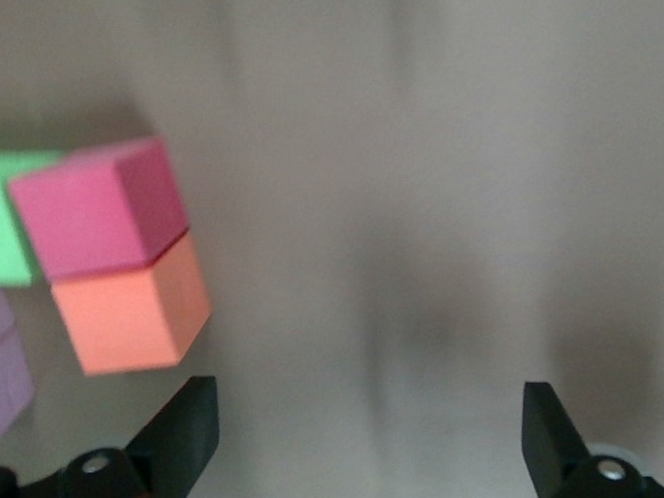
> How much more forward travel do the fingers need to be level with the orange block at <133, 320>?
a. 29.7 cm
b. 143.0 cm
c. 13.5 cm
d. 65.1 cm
c
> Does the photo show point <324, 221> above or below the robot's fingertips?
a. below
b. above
b
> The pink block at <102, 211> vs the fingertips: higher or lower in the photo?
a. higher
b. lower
a
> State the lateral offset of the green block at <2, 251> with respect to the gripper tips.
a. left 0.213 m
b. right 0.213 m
a
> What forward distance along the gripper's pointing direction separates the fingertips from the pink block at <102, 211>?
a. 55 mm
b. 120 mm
b
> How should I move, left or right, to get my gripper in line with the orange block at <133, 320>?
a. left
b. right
a
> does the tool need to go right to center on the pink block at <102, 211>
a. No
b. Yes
a
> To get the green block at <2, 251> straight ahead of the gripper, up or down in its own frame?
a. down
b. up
b
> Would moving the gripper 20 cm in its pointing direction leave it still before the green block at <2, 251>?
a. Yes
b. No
b
